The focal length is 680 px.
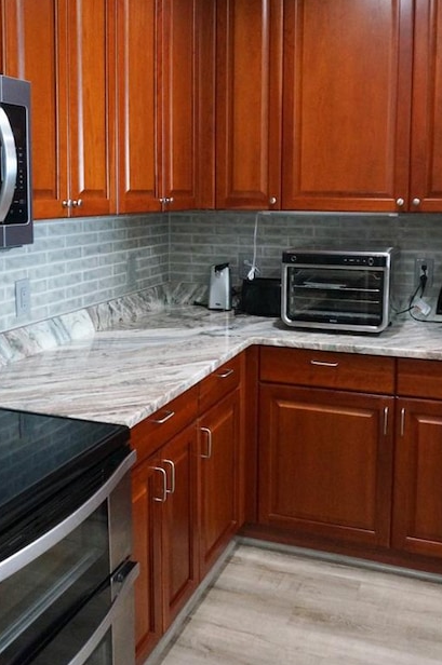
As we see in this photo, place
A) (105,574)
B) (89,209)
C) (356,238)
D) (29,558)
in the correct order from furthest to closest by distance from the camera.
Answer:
(356,238) > (89,209) > (105,574) > (29,558)

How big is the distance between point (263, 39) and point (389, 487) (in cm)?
187

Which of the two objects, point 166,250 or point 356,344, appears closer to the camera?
point 356,344

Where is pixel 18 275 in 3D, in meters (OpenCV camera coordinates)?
(-0.67, -0.19, 2.24)

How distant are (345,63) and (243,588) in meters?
2.08

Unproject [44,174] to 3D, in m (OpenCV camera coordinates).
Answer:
(-0.48, -0.43, 1.81)

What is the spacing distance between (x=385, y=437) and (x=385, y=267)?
647mm

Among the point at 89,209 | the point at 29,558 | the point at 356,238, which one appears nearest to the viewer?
the point at 29,558

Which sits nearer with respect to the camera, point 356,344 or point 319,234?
point 356,344

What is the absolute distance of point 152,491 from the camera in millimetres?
1961

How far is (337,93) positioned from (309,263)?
0.71 m

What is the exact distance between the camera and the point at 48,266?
240cm

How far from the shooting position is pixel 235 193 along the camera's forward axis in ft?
9.65

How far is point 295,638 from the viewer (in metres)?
2.38

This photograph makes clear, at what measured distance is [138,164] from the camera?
92.9 inches

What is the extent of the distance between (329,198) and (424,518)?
1.30 metres

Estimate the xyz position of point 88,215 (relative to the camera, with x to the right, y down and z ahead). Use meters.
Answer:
(-0.41, -0.36, 2.04)

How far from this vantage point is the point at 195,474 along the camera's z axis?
2286 mm

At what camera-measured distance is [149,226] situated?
3180 mm

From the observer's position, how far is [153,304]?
319 centimetres

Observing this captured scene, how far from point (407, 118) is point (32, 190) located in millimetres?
1616

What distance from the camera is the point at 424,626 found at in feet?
8.08

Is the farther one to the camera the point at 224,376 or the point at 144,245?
the point at 144,245
